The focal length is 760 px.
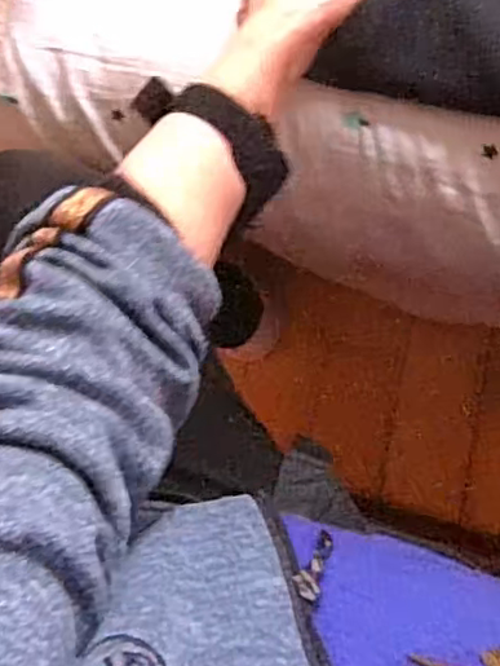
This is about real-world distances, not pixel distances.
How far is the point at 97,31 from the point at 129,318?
1.001ft

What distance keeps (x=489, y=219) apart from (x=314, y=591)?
0.299m

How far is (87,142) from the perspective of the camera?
1.814 ft

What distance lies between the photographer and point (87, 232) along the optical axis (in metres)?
0.325

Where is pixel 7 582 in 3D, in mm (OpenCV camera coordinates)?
(-69, 68, 233)

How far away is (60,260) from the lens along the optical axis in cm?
32.2

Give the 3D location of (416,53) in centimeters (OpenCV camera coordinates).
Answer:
(11.3, -19.0, 48.6)

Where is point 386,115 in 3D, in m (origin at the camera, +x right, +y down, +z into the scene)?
(0.093, -0.149, 0.494)

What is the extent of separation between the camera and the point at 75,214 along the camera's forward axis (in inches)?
12.81

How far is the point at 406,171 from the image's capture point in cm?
49.8

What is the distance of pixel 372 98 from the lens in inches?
19.47

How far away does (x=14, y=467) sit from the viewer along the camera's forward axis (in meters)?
0.267

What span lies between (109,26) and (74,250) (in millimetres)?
286

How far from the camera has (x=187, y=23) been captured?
1.708ft

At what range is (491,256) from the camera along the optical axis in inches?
20.39

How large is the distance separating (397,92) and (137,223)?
251 mm
